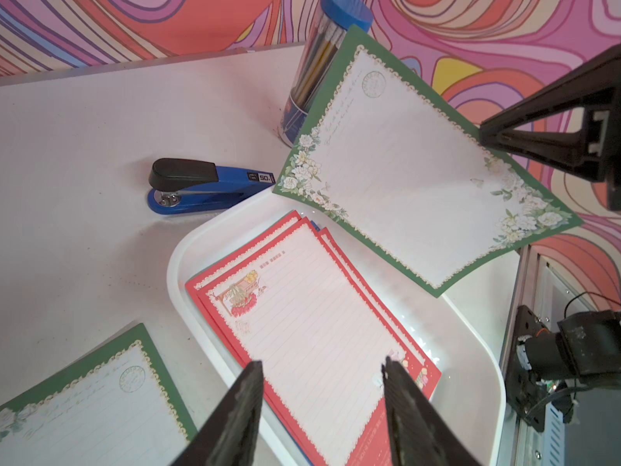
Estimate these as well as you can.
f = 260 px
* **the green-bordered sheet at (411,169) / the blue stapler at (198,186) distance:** 234 millimetres
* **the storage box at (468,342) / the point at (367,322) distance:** 130 millimetres
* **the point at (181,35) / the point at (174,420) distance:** 543 millimetres
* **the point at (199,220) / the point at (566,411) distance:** 637 millimetres
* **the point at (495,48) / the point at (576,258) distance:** 476 millimetres
